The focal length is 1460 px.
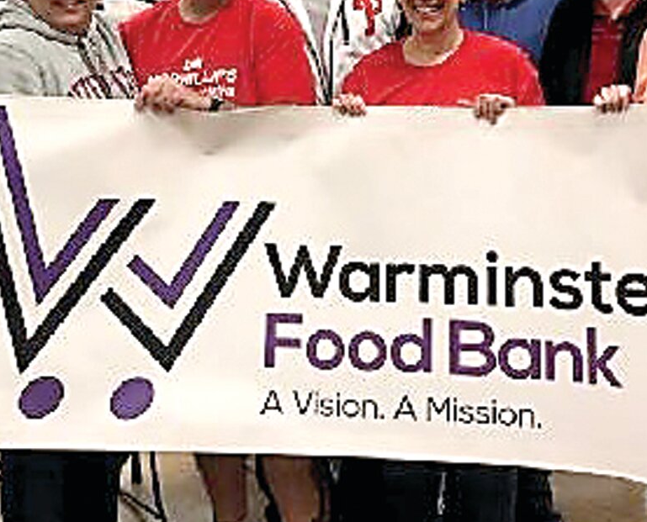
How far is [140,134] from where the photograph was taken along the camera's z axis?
2619mm

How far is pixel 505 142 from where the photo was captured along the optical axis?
8.52ft

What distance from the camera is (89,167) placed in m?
2.62

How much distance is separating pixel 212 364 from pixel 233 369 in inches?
1.6

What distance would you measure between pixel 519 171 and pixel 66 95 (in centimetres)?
84

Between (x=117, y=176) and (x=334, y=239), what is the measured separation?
408 mm

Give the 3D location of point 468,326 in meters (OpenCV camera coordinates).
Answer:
(0.26, 0.12, 2.63)

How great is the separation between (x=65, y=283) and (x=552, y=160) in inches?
35.4

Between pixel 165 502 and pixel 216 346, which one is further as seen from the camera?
pixel 165 502

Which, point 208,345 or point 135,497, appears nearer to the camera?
point 208,345

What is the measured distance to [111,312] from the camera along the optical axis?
2.66m

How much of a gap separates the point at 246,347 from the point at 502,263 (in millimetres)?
486

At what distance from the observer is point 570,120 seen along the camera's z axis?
2577 millimetres

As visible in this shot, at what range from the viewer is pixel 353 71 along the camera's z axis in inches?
112

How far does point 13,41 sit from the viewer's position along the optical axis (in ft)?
8.78

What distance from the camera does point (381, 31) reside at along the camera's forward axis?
120 inches

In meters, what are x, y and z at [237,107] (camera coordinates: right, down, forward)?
(-0.16, -0.28, 2.65)

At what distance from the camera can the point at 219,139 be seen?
104 inches

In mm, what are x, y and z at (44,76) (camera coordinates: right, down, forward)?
(-516, -342, 2679)

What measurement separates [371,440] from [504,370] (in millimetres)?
270
